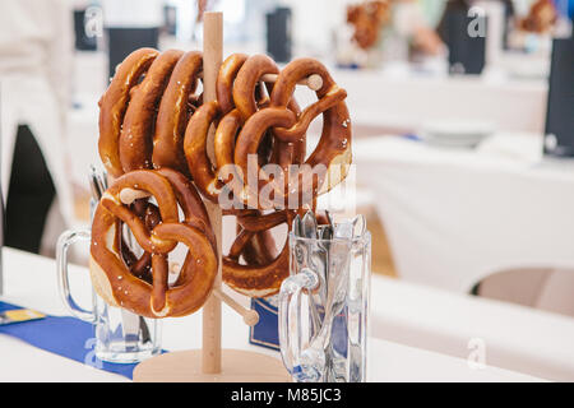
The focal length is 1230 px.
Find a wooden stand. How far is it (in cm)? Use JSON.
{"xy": [211, 311], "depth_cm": 146.6}
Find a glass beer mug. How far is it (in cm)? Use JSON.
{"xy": [325, 309], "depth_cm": 138.1}
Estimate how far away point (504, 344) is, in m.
2.167
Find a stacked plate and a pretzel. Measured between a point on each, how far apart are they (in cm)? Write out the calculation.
Stacked plate: at (457, 134), depth ≈ 365.8 cm
Pretzel: at (156, 245), depth ≈ 136.1 cm
Gap across the image ≈ 70.0 cm
Depth gap = 365.8 - 136.1 = 229.7 cm
Total distance = sqrt(gap across the image^2 + depth gap^2) = sqrt(70.0^2 + 229.7^2) = 240.1 cm
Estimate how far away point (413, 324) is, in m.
2.295
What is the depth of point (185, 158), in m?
1.399
